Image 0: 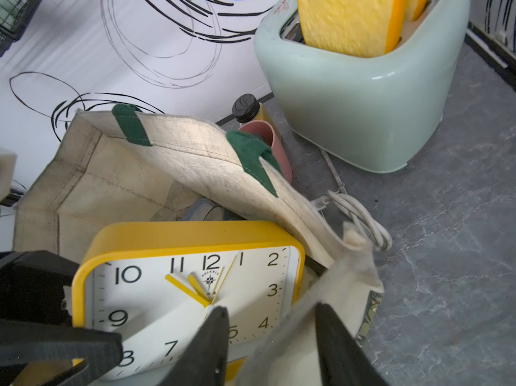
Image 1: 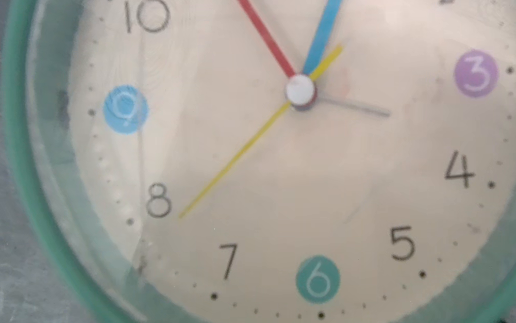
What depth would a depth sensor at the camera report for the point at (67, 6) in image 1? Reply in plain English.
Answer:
Approximately 9 cm.
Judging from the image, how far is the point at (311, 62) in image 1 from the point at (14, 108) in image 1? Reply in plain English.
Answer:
I get 6 cm.
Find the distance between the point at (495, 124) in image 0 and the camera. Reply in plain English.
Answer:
About 25 cm from the camera.
